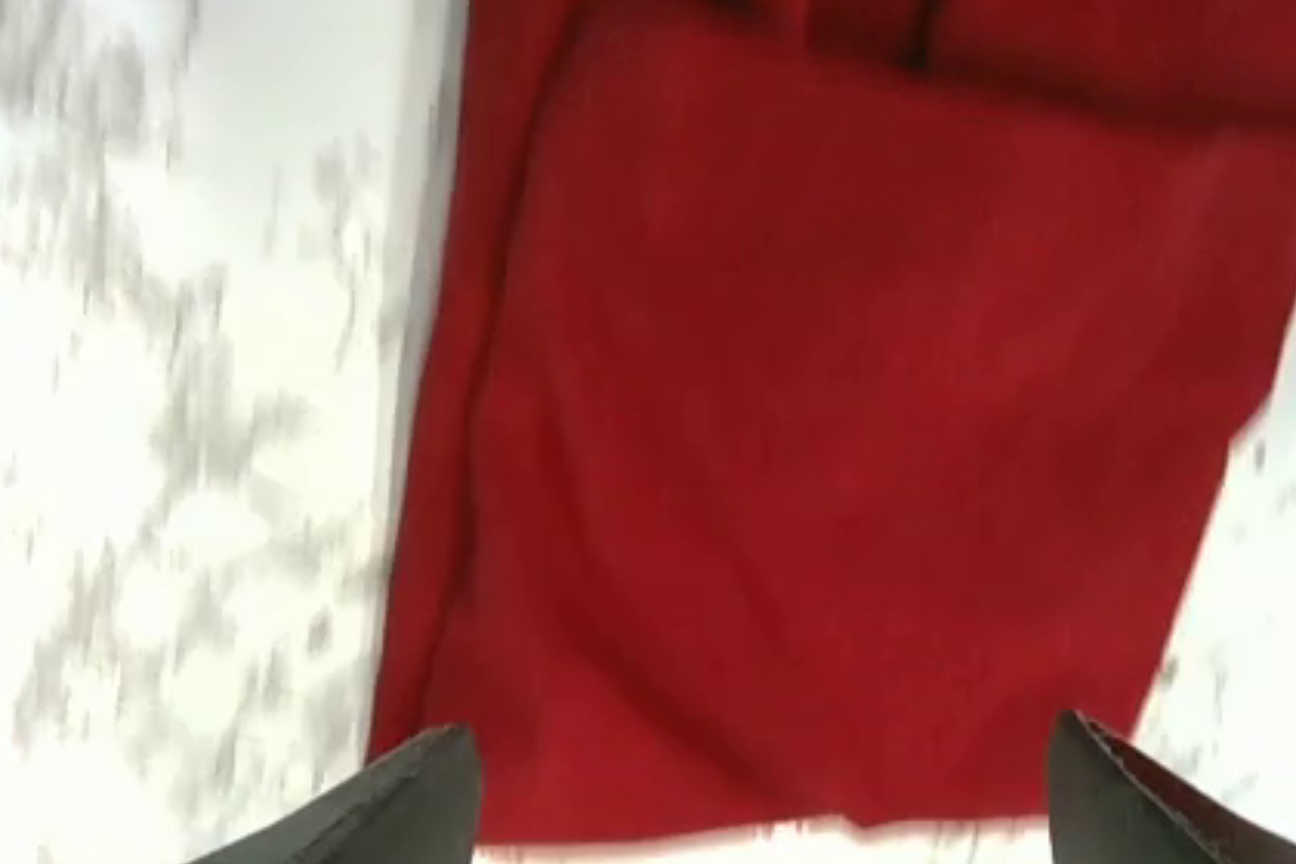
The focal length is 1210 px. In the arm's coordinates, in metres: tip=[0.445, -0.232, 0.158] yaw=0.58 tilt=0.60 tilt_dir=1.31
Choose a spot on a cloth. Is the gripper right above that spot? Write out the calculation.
Cloth: at (899, 177)
Where the gripper would land: (467, 407)
Offset right in the image ≈ 0.094 m
Offset up in the image ≈ 0.043 m
Image right, in the arm's axes = (cos(yaw), sin(yaw)) = (cos(0.58), sin(0.58)) = (0.836, 0.548)
Image up, in the arm's axes = (-sin(yaw), cos(yaw)) = (-0.548, 0.836)
Move = offset right × image right + offset up × image up = 0.094 × (0.836, 0.548) + 0.043 × (-0.548, 0.836) = (0.055, 0.087) m
Target = tip + move = (0.445, -0.232) + (0.055, 0.087) = (0.500, -0.145) m
Distance to move = √(0.055² + 0.087²) = 0.103 m
Lined up (within 0.02 m)? 0.103 ≥ 0.02, so no
